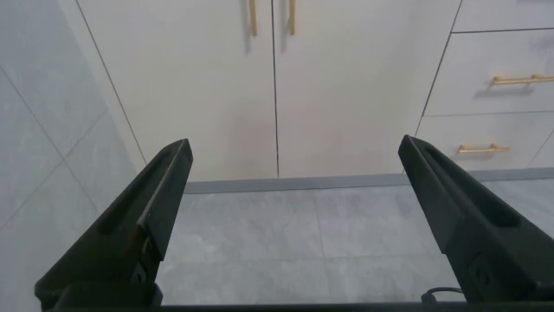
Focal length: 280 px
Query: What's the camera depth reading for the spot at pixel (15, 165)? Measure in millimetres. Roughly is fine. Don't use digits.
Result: four hundred thirty-seven millimetres
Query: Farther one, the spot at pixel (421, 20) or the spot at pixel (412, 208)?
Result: the spot at pixel (412, 208)
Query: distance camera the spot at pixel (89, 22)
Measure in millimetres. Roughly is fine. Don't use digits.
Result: five hundred sixty-two millimetres
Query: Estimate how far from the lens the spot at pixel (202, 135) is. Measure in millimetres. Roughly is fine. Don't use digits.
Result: seven hundred forty-nine millimetres
